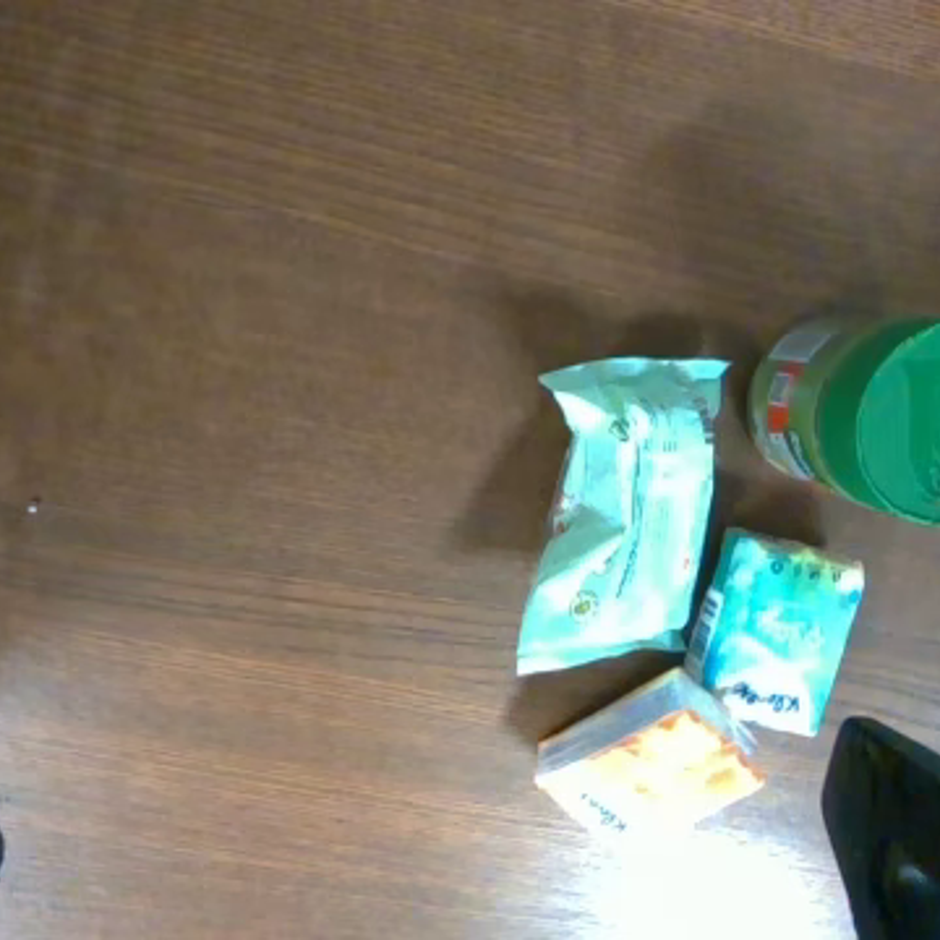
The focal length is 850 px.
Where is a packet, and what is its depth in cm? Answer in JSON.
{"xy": [607, 609], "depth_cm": 31.7}
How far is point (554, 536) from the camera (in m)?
0.321
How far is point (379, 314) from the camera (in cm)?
33.5
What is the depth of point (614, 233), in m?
0.334
